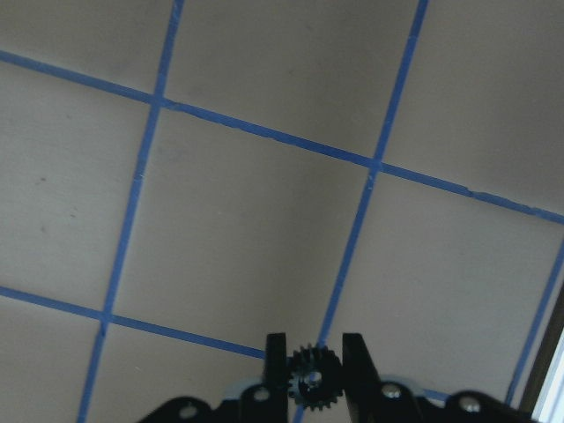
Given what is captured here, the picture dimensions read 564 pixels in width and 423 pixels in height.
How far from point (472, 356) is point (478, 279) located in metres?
0.094

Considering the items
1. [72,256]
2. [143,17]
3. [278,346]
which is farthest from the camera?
[72,256]

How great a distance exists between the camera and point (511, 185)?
1.499 feet

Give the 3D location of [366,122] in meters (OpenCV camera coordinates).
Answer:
(0.088, -0.095, 0.436)

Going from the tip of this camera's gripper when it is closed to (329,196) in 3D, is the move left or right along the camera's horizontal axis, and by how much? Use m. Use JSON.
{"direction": "right", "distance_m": 0.037}

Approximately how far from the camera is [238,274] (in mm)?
453

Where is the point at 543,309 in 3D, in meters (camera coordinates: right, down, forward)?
(0.306, 0.116, 0.481)

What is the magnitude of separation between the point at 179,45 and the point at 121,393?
38.7 centimetres

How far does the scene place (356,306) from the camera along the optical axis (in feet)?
1.530

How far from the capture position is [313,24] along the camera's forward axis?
0.419 m

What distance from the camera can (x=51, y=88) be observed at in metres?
0.413

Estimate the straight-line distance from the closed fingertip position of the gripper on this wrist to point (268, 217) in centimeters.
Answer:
29.1

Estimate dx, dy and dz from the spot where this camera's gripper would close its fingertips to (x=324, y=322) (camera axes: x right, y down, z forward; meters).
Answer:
(0.035, 0.068, 0.306)

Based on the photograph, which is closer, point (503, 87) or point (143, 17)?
point (143, 17)

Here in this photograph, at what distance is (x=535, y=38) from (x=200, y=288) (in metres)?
0.450

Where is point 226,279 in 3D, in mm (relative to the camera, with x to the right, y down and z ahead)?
(-64, 75, 453)

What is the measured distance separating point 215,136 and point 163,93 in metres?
0.067

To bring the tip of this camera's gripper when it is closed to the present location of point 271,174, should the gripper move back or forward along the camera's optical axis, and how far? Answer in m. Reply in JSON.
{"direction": "forward", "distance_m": 0.278}

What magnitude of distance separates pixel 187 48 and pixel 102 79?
3.59 inches

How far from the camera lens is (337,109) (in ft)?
1.419

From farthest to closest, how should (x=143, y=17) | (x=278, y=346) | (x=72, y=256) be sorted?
1. (x=72, y=256)
2. (x=143, y=17)
3. (x=278, y=346)

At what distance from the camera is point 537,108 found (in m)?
0.445

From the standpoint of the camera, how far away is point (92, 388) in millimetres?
462

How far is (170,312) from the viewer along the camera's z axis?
45.5 centimetres

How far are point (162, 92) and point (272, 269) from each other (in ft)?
0.719

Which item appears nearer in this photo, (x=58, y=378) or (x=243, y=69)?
(x=243, y=69)
